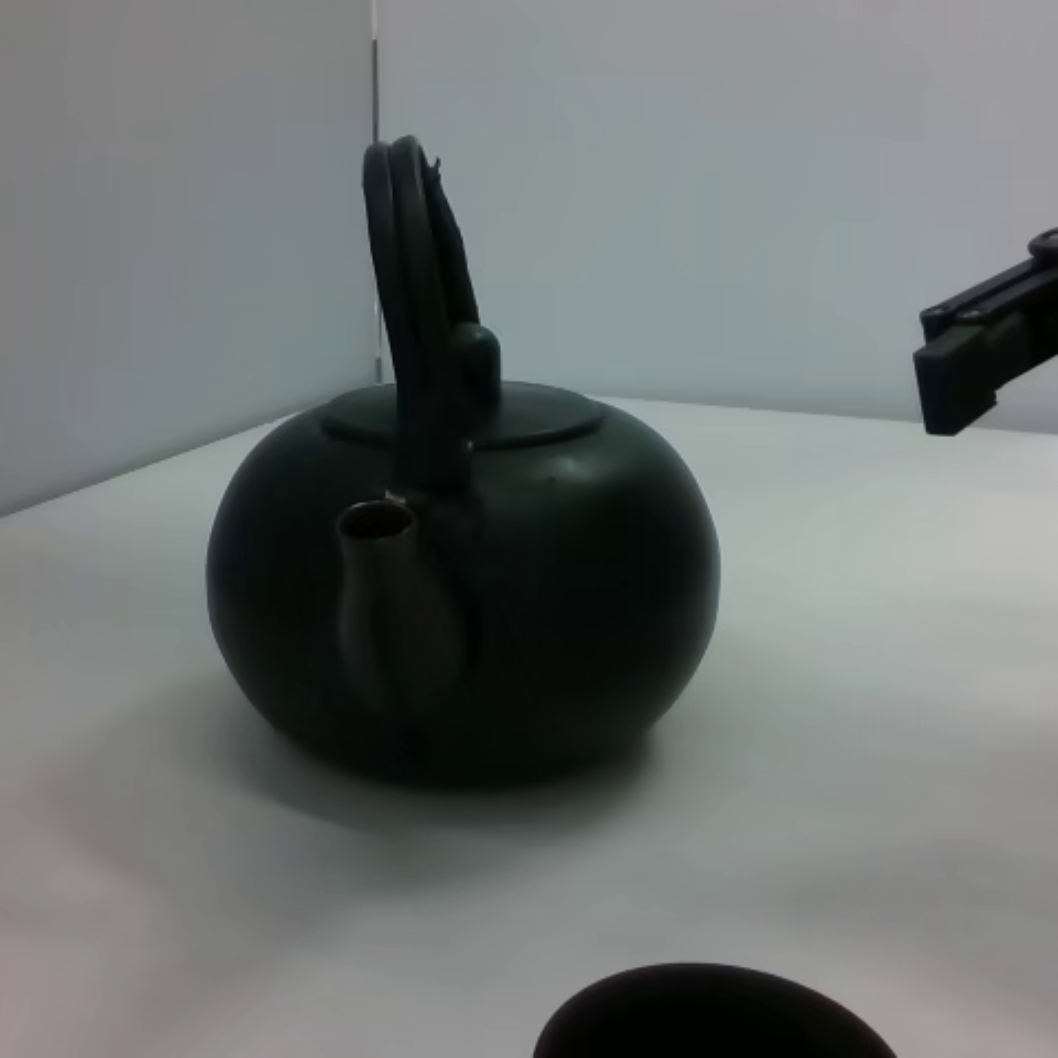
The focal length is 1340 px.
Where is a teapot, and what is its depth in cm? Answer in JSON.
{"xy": [466, 560], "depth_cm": 30.0}
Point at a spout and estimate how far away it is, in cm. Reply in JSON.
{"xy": [402, 629], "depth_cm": 26.7}
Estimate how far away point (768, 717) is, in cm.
37.5
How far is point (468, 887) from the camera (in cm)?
29.5
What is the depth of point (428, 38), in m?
0.778
